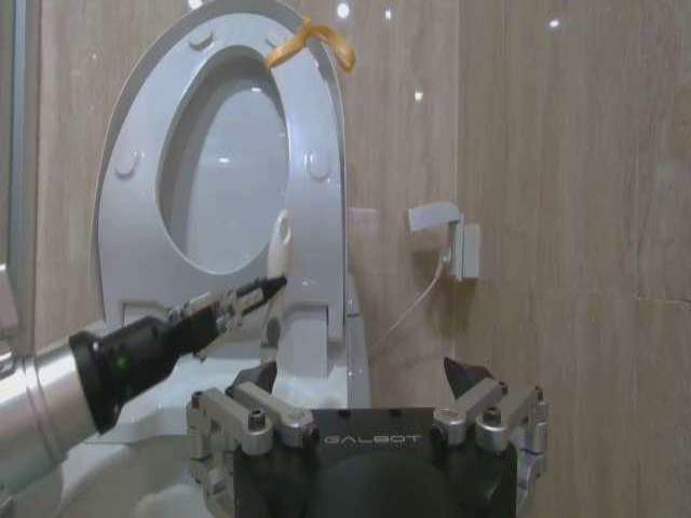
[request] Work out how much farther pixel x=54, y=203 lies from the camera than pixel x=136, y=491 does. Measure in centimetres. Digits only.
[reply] 40.0
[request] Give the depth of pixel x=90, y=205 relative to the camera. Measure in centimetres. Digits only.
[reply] 84.6
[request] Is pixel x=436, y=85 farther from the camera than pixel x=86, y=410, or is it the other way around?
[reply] pixel x=436, y=85
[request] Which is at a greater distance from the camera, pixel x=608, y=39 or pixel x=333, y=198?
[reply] pixel x=333, y=198
